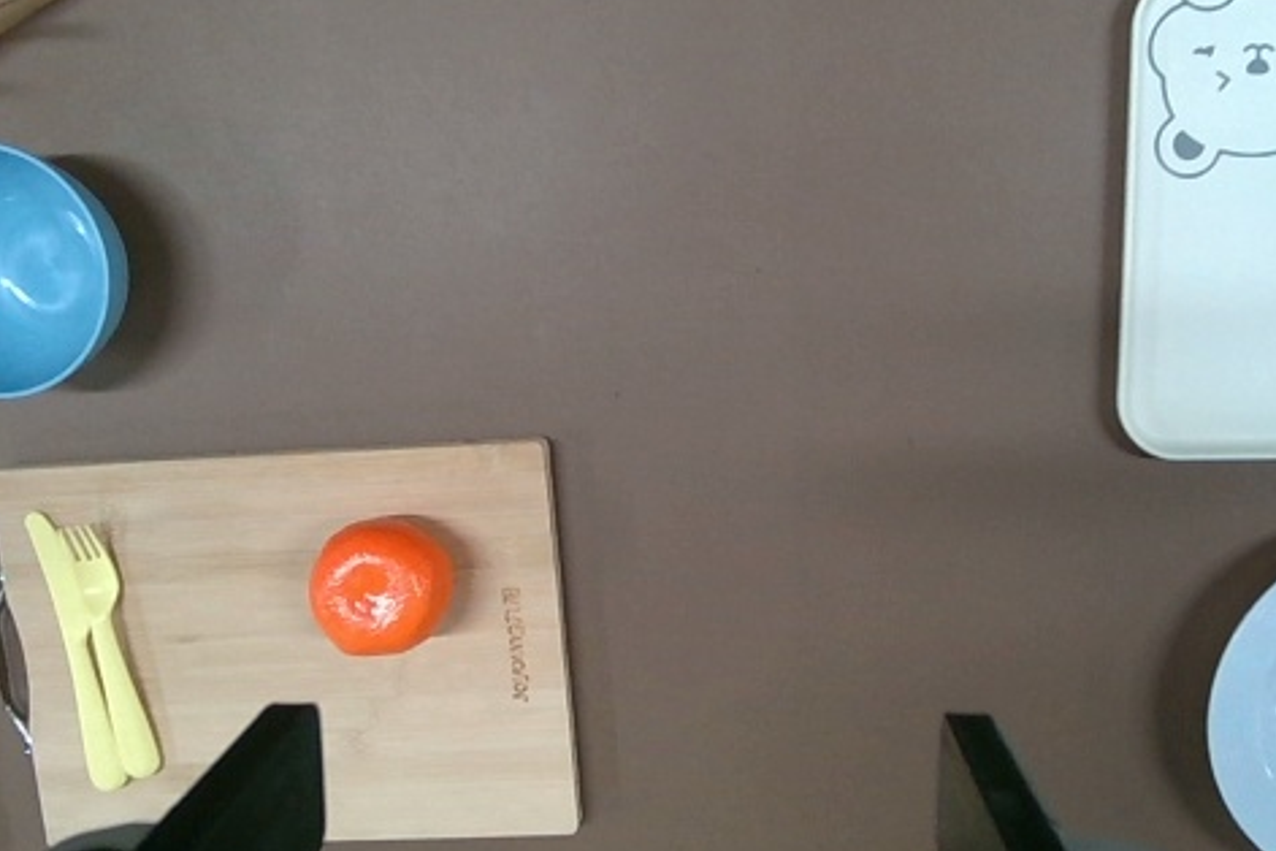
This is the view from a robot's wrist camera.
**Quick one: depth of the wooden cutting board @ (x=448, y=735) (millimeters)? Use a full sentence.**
From the viewpoint of this photo, the wooden cutting board @ (x=448, y=735) is 618 mm away.

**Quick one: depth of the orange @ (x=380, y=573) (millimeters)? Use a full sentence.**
From the viewpoint of this photo, the orange @ (x=380, y=573) is 547 mm away.

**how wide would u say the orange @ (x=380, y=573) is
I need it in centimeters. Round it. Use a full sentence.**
Width-wise, the orange @ (x=380, y=573) comes in at 7 cm.

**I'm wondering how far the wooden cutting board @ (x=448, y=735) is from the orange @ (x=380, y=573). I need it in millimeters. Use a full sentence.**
Taking depth into account, the orange @ (x=380, y=573) and the wooden cutting board @ (x=448, y=735) are 132 mm apart.

